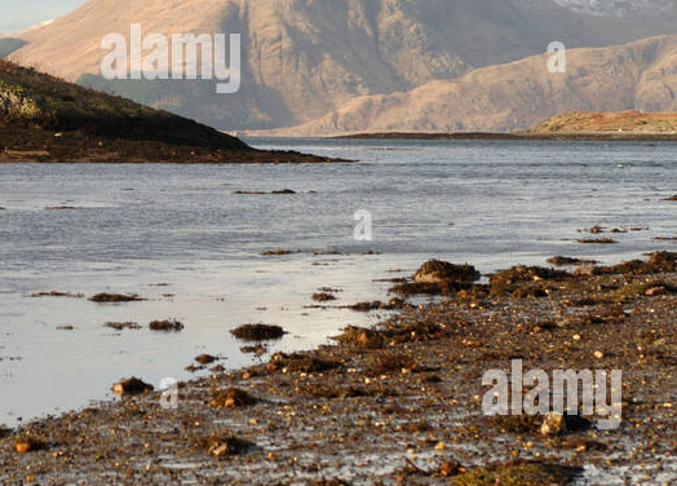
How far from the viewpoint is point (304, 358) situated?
62.4ft

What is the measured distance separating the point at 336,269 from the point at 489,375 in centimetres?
1593

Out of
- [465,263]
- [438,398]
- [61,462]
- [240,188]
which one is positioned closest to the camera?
[61,462]

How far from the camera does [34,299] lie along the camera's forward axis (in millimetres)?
26772

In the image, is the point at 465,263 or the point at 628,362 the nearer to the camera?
the point at 628,362

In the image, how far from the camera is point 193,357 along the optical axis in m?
20.1

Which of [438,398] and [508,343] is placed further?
[508,343]

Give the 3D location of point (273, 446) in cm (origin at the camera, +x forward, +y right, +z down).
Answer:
(1405, -69, 209)

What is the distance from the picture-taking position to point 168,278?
31.4m

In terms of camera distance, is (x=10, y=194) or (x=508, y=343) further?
(x=10, y=194)

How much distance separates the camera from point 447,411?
1599cm

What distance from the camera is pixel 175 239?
139ft

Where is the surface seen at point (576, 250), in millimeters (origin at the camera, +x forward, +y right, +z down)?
(40491, 6900, 156)

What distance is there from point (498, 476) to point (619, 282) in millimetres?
19004

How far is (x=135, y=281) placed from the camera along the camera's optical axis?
1204 inches

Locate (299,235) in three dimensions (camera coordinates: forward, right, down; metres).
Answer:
(44.92, -1.33, -0.24)

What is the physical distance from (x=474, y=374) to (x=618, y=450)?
4.73 m

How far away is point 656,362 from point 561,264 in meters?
15.7

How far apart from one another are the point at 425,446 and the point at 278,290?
15530 millimetres

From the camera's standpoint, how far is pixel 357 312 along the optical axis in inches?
1015

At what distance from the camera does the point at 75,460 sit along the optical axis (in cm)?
1314

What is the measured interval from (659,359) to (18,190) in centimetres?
5355

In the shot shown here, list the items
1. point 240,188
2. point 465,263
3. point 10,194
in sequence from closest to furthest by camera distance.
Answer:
1. point 465,263
2. point 10,194
3. point 240,188
